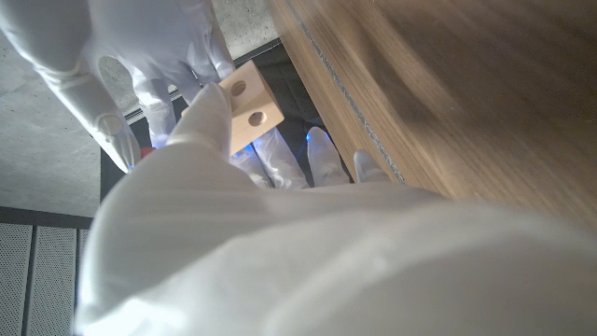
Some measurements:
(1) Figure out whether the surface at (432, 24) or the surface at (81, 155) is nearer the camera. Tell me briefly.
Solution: That would be the surface at (432, 24).
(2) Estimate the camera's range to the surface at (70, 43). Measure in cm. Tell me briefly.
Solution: The depth is 12 centimetres.
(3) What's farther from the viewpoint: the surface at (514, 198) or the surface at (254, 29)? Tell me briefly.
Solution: Farther: the surface at (254, 29)
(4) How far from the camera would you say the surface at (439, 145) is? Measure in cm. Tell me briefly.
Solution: It's roughly 17 centimetres from the lens.
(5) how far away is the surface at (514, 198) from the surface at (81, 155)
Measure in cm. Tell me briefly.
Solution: Around 140 centimetres, point to point.
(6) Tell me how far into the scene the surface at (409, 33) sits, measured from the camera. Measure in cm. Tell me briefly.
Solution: Approximately 15 centimetres.
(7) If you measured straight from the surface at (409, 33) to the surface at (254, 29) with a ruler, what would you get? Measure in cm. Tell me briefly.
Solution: approx 81 centimetres
